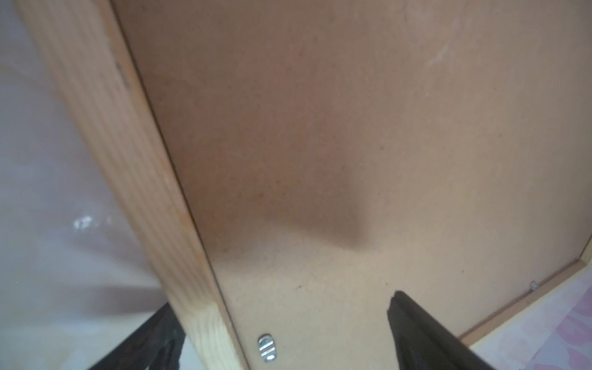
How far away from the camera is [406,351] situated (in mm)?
82

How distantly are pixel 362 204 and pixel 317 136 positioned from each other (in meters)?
0.046

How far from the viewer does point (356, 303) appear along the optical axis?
0.137 meters

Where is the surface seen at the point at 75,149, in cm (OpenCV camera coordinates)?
(-6.8, -1.0, 6.6)

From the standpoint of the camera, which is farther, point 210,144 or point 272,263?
point 272,263

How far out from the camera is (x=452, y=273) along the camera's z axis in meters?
0.164

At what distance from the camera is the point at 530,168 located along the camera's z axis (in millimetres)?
156

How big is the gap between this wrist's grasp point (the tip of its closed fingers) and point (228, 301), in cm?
3.0

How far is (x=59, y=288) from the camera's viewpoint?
78mm

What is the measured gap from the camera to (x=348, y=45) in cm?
8.4

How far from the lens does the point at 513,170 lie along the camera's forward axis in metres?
0.149

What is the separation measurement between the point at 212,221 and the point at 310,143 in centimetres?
5.3

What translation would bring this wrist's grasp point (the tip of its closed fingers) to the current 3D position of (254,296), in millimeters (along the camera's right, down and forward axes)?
(-17, 3, 13)

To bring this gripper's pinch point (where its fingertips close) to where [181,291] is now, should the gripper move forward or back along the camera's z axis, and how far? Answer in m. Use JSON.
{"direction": "back", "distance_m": 0.019}

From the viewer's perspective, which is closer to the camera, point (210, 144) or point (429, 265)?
point (210, 144)

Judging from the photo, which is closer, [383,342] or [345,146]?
[345,146]

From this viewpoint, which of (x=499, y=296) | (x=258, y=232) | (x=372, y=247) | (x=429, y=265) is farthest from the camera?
(x=499, y=296)

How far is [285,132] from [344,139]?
1.14 inches

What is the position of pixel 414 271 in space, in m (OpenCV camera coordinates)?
(0.090, 0.058, 0.147)

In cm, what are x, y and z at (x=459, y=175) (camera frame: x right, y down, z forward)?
(10.8, -0.5, 13.0)

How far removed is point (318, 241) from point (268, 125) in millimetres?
62

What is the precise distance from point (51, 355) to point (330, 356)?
0.150 m

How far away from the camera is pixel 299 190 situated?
9.7 centimetres

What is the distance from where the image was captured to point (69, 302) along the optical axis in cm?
8.0

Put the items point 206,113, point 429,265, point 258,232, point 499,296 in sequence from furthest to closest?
point 499,296 → point 429,265 → point 258,232 → point 206,113

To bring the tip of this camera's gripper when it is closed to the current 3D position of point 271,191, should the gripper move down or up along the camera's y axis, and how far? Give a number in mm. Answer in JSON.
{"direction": "up", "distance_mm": 48}
